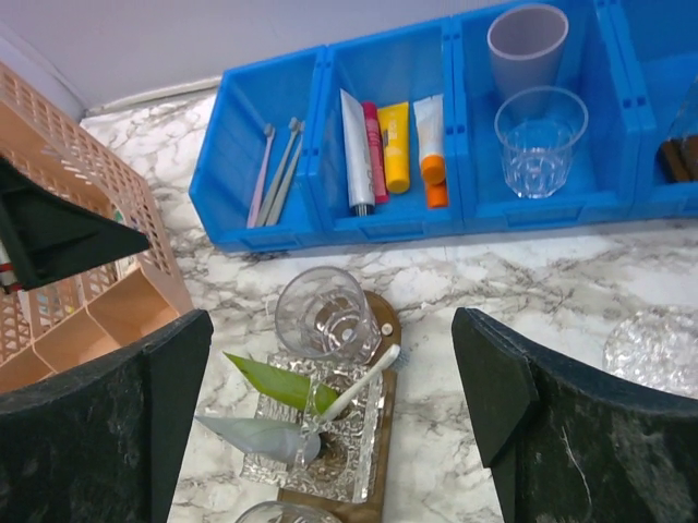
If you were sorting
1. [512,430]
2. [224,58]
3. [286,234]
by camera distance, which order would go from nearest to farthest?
[512,430]
[286,234]
[224,58]

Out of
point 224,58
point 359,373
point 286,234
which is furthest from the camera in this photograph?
point 224,58

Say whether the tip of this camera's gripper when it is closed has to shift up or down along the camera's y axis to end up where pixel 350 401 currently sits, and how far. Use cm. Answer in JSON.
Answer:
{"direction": "down", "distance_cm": 9.2}

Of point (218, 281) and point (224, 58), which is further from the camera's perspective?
point (224, 58)

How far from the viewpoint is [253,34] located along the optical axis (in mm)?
690

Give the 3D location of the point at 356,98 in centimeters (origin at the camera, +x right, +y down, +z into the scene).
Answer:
(0.7, -22.2, 57.5)

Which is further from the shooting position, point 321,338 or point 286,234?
point 286,234

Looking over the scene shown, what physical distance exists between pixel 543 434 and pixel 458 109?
0.393 metres

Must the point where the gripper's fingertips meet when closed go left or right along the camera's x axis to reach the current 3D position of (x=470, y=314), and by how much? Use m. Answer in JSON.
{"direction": "right", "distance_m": 0.044}

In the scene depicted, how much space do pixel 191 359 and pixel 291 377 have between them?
231 mm

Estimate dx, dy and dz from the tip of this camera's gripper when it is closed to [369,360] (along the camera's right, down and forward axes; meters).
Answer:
(0.025, 0.078, 0.280)

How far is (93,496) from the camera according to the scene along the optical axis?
0.259 feet

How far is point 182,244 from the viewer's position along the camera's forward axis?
0.623m

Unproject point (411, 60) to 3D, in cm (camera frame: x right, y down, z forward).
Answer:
(7.5, -25.2, 52.9)

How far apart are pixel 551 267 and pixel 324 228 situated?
243 mm

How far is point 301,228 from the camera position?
49.3 centimetres

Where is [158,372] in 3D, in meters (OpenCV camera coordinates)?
(-0.048, 0.027, 0.106)

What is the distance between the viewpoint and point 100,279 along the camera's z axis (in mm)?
571

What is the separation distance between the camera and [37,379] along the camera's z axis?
53.4 cm

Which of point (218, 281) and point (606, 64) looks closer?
point (606, 64)

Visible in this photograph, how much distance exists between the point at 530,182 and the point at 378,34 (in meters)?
0.252

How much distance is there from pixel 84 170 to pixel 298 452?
0.453 metres

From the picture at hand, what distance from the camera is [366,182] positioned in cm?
51.5

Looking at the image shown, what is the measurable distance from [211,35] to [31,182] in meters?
0.544

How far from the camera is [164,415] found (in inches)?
4.29

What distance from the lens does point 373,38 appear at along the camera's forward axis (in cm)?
51.1

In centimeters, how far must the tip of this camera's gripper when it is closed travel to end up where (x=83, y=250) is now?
23.2
